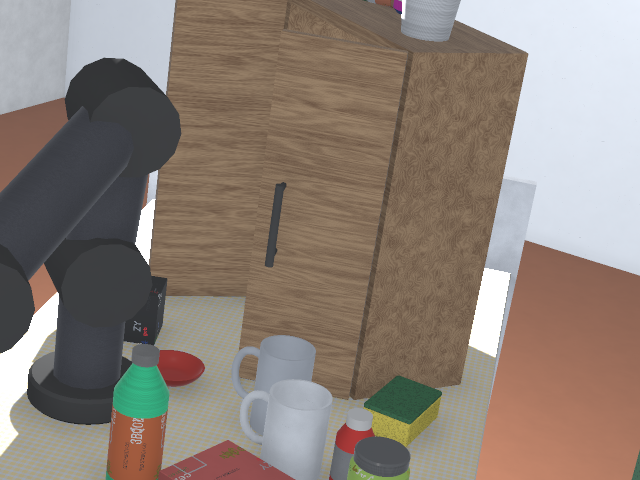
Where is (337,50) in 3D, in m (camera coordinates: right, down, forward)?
(0.021, -0.229, 1.566)

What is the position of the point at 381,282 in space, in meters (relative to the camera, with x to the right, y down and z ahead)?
(0.080, 0.055, 1.677)

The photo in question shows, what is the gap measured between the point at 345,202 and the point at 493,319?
510mm

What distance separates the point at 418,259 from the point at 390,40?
0.949ft

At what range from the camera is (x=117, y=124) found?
1.448m

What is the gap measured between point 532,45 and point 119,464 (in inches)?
120.11

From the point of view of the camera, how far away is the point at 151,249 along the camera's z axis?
1917mm

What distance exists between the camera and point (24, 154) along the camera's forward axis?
4.490 m

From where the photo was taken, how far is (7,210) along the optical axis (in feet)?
4.363

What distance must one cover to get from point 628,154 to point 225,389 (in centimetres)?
273.3

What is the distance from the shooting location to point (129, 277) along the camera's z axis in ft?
5.023

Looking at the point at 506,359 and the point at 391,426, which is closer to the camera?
the point at 391,426

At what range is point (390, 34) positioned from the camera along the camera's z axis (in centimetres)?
163.7

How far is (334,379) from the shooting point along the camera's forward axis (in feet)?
5.645

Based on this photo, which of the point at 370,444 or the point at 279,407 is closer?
the point at 370,444

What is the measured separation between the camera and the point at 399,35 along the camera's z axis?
5.377 ft
